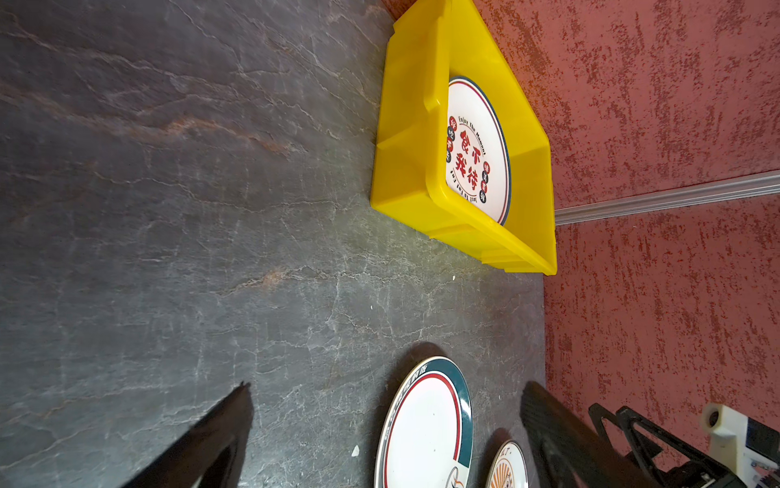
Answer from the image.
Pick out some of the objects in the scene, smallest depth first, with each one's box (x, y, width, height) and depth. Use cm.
yellow plastic bin: [371, 0, 186, 275]; 24.8 cm
white plate: [374, 357, 99, 131]; 31.8 cm
white plate: [445, 77, 66, 148]; 40.4 cm

